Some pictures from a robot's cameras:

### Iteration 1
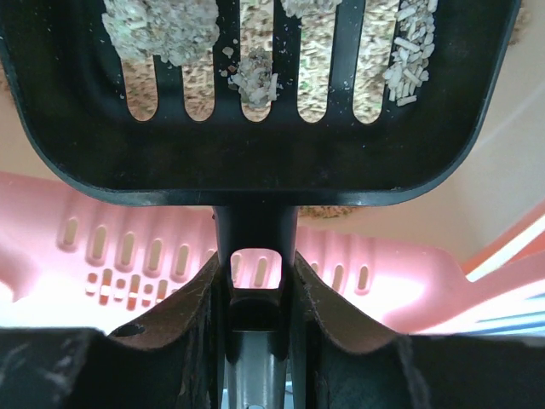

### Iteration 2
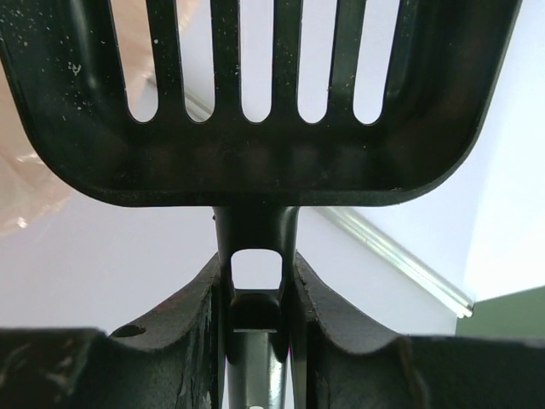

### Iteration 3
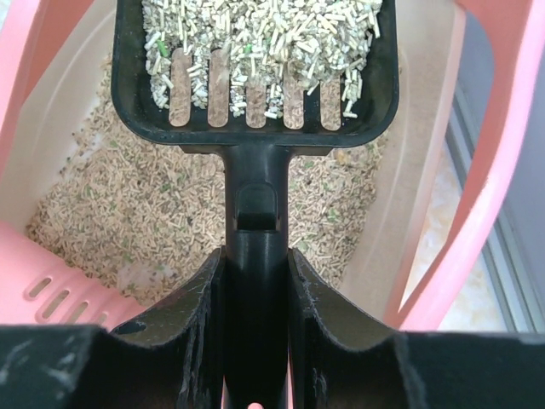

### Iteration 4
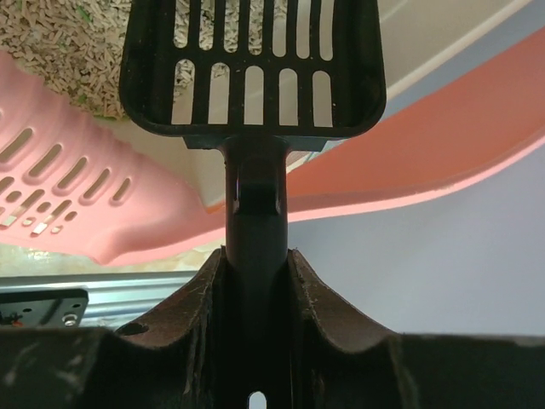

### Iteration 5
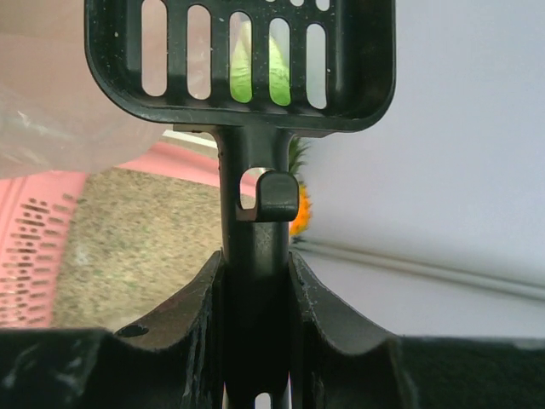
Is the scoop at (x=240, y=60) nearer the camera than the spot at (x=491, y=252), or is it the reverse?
scoop at (x=240, y=60)
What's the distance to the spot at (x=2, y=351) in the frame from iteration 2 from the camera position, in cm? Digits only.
3.2
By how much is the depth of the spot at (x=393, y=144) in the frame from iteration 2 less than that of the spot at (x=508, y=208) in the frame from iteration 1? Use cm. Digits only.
4.7
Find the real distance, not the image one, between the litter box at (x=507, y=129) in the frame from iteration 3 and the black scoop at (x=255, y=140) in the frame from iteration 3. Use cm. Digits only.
12.7
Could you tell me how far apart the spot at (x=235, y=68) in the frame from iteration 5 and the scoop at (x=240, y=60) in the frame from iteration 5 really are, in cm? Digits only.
0.3
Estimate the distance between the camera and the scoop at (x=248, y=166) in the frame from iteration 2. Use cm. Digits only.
9.7
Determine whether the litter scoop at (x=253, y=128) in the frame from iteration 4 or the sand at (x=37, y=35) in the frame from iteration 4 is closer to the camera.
litter scoop
